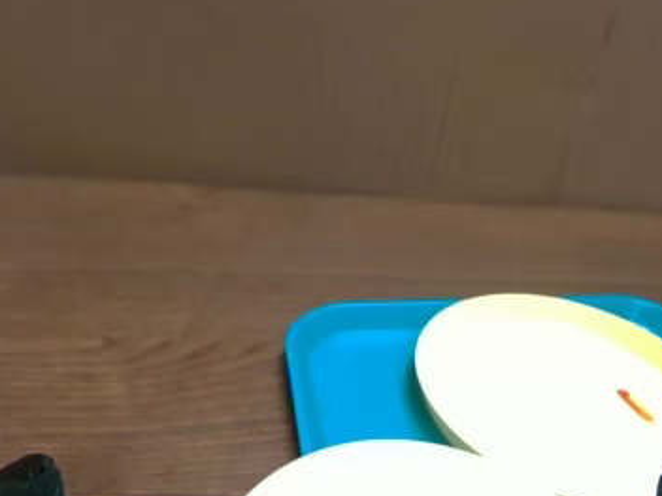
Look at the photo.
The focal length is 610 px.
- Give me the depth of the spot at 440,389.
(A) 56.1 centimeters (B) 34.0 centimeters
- B
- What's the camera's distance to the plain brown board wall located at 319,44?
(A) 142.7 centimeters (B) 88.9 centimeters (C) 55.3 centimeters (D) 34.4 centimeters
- C
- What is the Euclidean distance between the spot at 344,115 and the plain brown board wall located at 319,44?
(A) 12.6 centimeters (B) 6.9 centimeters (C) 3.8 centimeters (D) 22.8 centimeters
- B
